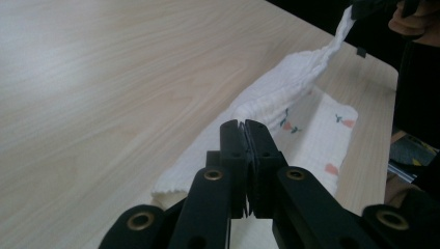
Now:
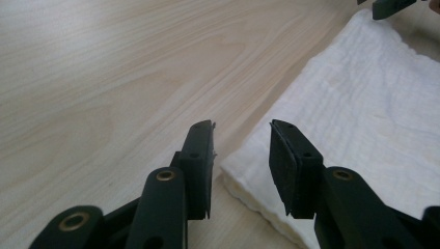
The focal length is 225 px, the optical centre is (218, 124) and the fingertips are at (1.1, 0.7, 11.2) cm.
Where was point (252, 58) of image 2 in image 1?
[197, 109]
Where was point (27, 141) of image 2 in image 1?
[5, 190]
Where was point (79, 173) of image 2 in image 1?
[47, 212]
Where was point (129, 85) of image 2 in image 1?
[92, 138]
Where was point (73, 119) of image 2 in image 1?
[44, 170]
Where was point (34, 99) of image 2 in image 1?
[13, 155]
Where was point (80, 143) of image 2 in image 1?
[49, 188]
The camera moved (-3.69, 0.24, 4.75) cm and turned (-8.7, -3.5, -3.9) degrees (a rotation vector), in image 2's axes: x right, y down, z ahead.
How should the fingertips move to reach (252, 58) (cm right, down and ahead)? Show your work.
Same point in image 1: (197, 109)
Lens distortion: small
Without the rotation = (197, 109) rotated by (8.7, 3.5, 3.9) degrees = (213, 73)
Disparity in x = 213 − 252 = -39 px
Pixels from centre = 213 − 218 = -5 px
Depth = (focal length × move right − pixels from centre × move ahead) ÷ disparity = (225 × (-3.69) − (-5) × 4.75) ÷ (-39) = (-830.25 − (-23.75)) ÷ (-39) = -806.5 ÷ (-39) = 20.7 cm
Right of the camera = (x − centre x) × depth ÷ focal length = (252 − 218) × 20.7 ÷ 225 = 3.1 cm
Down from the camera = (y − centre y) × depth ÷ focal length = (58 − 124) × 20.7 ÷ 225 = -6.1 cm
From the fingertips = (right, down, depth) − fingertips = (3.1, -6.1, 20.7) − (1.1, 0.7, 11.2) = (2.0, -6.8, 9.5) cm
If I closed now, would that point be between the fingertips? no
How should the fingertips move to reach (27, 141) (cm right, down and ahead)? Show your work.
Same point in image 1: (5, 190)
Lens distortion: small
Without the rotation = (5, 190) rotated by (8.7, 3.5, 3.9) degrees = (32, 139)
Disparity in x = 32 − 27 = 5 px, too small to triangulate
Depth by eye ≈ 12.3 cm
Right of the camera ≈ -10.6 cm
Down from the camera ≈ 1.0 cm
From the fingertips = (right, down, depth) − fingertips = (-10.6, 1.0, 12.3) − (1.1, 0.7, 11.2) = (-11.7, 0.3, 1.1) cm
If I closed now, would that point be between the fingertips? no
